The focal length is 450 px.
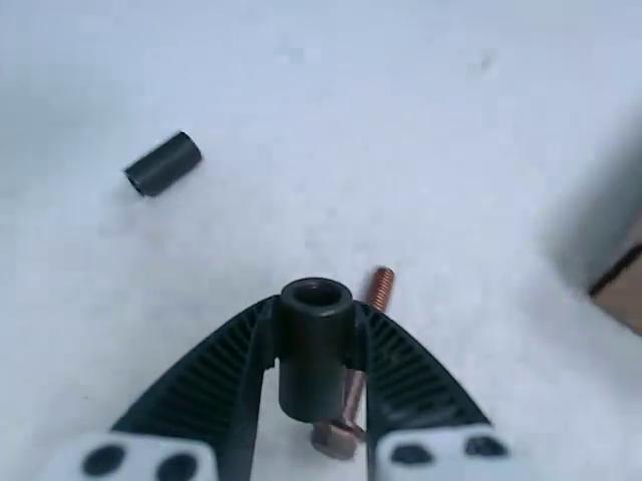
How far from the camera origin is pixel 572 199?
215 mm

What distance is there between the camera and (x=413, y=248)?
0.657ft

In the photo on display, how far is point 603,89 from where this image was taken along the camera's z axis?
25.1cm

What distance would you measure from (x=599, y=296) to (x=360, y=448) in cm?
11.3

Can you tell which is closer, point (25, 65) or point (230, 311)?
point (230, 311)

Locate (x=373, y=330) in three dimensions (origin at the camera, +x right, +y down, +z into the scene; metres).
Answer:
(0.011, 0.022, 0.113)

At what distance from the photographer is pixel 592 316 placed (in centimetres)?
18.5

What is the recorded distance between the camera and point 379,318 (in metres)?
0.117

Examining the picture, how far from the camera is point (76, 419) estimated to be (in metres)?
0.168

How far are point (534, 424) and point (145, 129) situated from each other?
223mm

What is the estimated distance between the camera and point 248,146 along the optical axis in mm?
229

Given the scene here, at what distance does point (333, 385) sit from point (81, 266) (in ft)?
0.456

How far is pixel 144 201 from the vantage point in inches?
8.53

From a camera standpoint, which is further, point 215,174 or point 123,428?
point 215,174

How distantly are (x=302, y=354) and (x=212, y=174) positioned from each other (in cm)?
13.2

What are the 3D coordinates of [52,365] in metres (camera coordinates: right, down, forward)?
(-0.109, 0.049, 0.178)

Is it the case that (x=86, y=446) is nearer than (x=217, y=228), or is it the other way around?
(x=86, y=446)

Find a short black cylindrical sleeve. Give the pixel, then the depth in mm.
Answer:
(316, 350), 115 mm
